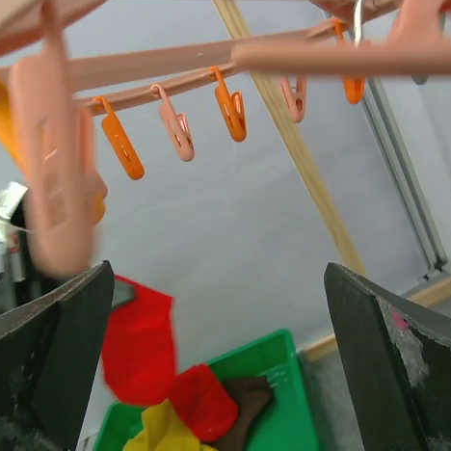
object width the limp red fabric sock at pixel (199, 398) (cm): 11
